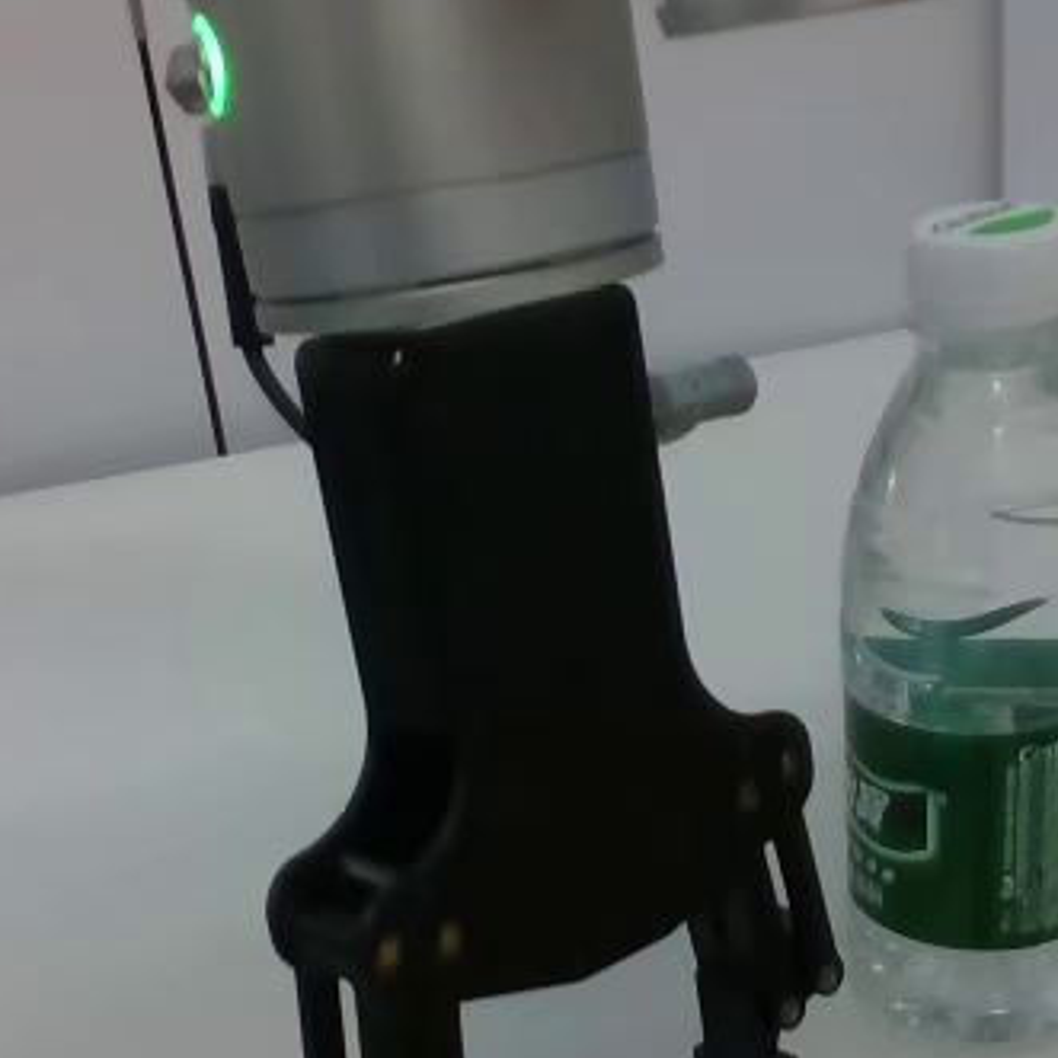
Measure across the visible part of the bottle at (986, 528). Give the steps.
Actual span ≈ 17.9 cm
Opposite edges: (986, 206), (986, 1040)
Span in the image = 1040 - 206 = 834 px
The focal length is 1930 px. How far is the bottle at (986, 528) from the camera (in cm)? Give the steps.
Distance = focal length · actual span / span in the image = 1930 · 17.9 / 834 = 41.4 cm
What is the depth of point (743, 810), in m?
0.314
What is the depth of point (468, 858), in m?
0.281
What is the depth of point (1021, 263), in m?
0.358
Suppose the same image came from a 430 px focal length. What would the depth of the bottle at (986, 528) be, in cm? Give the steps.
Distance = focal length · actual span / span in the image = 430 · 17.9 / 834 = 9.2 cm
